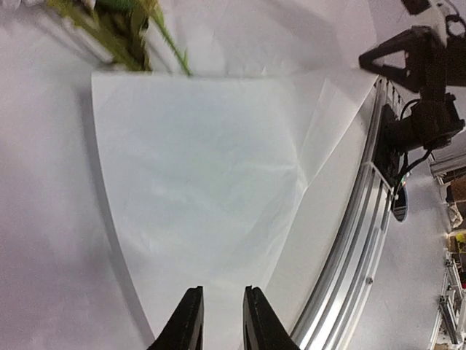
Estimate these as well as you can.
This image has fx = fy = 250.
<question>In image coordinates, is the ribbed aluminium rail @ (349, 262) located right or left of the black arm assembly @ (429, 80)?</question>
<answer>left</answer>
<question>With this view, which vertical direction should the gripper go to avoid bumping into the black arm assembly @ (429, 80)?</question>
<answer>down</answer>
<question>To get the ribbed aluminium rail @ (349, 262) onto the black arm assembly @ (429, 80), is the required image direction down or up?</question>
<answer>up</answer>
